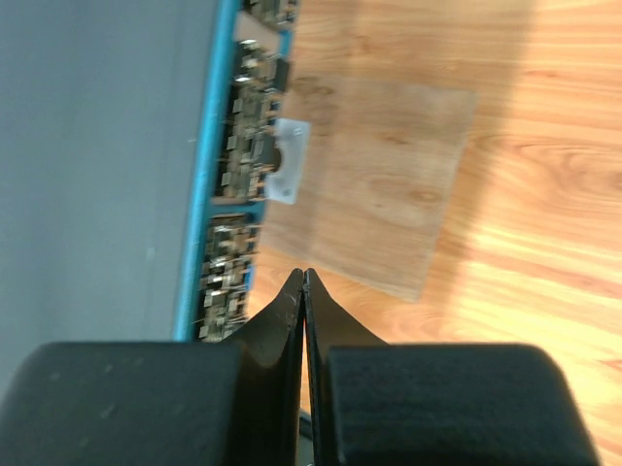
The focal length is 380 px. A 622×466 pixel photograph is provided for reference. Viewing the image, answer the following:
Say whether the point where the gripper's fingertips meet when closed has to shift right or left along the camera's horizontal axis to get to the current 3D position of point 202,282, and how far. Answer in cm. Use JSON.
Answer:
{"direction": "left", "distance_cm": 3.9}

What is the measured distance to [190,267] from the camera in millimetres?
140

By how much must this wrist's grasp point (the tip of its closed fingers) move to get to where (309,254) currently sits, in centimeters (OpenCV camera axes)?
(0.5, 0.9, 31.7)

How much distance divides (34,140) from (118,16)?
3.19 inches

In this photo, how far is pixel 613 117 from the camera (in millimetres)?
318

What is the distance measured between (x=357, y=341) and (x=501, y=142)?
1.144 ft

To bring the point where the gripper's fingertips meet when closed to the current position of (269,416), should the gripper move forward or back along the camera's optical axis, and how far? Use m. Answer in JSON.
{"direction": "back", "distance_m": 0.097}

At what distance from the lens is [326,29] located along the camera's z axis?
0.438 meters

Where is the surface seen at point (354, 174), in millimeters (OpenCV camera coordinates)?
(54, -65, 427)

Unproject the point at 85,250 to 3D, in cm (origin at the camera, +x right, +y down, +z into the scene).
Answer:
(-10.1, 0.9, 17.0)

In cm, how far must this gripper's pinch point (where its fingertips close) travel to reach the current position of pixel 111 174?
9.2

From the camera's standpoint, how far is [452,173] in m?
0.381

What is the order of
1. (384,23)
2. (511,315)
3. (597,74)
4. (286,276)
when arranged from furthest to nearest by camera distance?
(286,276), (384,23), (511,315), (597,74)

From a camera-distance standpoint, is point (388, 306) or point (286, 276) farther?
point (286, 276)

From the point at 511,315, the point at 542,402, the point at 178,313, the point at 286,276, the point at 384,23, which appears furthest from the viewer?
the point at 286,276

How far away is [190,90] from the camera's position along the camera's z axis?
0.132 m

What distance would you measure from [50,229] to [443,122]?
0.347 meters

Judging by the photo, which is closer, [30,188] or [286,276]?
[30,188]

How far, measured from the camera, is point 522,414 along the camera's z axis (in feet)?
0.100

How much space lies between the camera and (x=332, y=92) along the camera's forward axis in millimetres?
431

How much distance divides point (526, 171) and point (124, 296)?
0.356 meters

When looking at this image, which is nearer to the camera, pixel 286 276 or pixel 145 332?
pixel 145 332

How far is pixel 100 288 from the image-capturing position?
0.166m

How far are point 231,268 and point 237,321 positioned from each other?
0.027 metres

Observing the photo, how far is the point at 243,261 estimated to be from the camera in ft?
0.522

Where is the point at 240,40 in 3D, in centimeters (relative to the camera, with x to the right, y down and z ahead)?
(-2.3, -6.7, 13.1)
